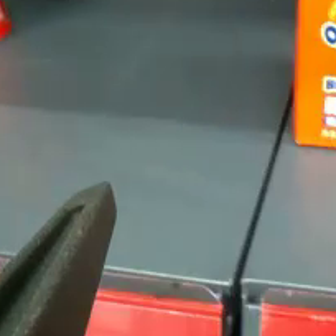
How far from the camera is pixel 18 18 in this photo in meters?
0.474

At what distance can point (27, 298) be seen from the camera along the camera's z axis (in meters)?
0.097

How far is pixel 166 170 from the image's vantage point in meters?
0.301

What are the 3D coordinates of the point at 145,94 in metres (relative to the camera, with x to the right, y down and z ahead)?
(-0.013, -0.046, 0.365)

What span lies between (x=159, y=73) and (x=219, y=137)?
8.7 cm

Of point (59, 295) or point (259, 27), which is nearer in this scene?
point (59, 295)

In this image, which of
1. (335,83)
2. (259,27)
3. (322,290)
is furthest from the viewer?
(259,27)

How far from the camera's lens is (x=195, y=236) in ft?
0.846

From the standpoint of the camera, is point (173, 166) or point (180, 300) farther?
point (173, 166)

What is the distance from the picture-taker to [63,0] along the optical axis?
0.498 meters

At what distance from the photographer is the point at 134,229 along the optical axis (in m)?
0.266

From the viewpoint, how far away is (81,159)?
1.042 ft

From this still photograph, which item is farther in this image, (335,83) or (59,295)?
(335,83)

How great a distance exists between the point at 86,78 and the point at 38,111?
0.044 metres

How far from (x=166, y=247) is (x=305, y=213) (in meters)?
0.069

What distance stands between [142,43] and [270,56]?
96mm

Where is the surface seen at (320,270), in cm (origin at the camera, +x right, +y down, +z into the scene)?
(6.6, 4.5, 23.0)

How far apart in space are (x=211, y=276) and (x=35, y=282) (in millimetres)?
144

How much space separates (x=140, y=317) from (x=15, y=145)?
0.142m

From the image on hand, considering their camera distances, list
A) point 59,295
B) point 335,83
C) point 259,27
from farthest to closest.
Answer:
point 259,27, point 335,83, point 59,295

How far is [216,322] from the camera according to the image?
22.8 cm

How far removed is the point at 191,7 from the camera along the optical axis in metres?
0.467

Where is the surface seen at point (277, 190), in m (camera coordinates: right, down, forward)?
(0.056, 0.011, 0.277)
